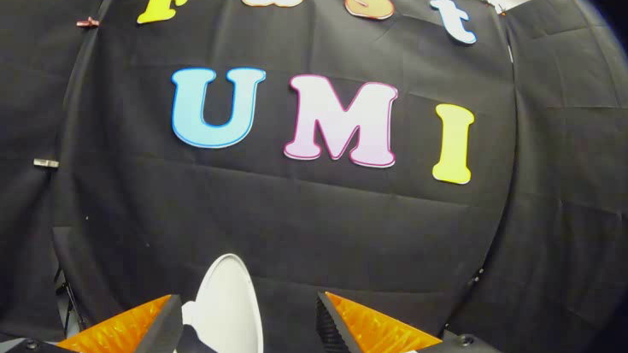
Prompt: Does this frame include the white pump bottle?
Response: No

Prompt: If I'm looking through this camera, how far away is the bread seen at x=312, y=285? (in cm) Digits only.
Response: Bread not visible

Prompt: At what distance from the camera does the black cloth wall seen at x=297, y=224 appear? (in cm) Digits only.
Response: 85.1

